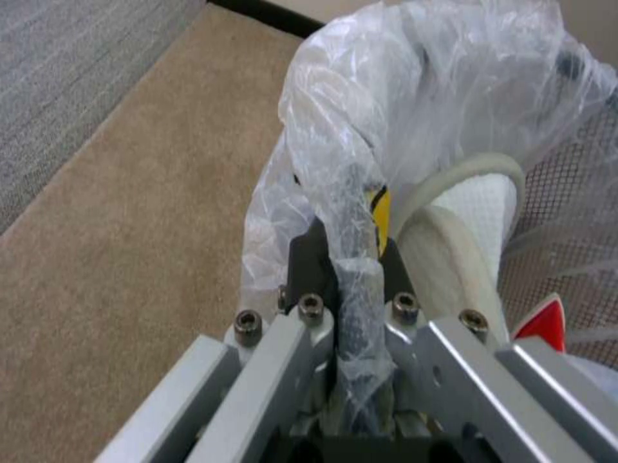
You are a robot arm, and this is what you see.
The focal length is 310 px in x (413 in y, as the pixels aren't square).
depth reading for pixel 172,301 (centimeters) = 42.2
pixel 134,335 distance to camera (centimeters) = 38.8
depth at pixel 54,442 (centimeters) = 31.6
range to pixel 194,319 (centimeters) = 41.6
distance from pixel 14,154 to pixel 194,319 (centimeters) = 36.9
camera depth of pixel 14,154 (centimeters) = 49.2
deeper object, pixel 80,404 vs pixel 53,280 = pixel 53,280
